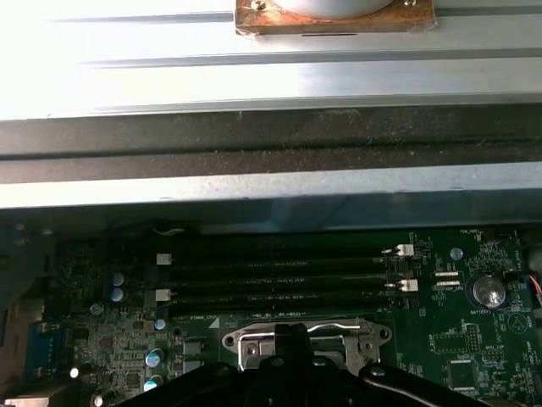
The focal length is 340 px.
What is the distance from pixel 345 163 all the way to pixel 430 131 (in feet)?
0.062

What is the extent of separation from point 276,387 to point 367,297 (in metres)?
0.125

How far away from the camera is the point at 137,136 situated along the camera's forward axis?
0.223 ft

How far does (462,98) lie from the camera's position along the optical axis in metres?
0.254

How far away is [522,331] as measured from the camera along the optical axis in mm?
205

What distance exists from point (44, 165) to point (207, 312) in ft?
0.508

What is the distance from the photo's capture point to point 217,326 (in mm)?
203

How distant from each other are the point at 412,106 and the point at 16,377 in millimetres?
232

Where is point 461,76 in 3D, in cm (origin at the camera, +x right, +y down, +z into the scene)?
(14.7, -10.1, 25.7)

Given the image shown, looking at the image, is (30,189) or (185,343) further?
(185,343)

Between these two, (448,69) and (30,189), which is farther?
(448,69)

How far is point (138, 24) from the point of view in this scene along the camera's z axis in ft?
0.869

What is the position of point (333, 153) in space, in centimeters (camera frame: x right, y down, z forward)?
(1.3, -1.1, 6.9)

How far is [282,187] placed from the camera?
0.223 feet

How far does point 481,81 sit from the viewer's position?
256mm

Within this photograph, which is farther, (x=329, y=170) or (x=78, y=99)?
(x=78, y=99)

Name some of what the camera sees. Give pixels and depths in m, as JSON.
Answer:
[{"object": "round coin battery", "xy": [488, 292], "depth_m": 0.203}]

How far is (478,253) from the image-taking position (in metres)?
0.214
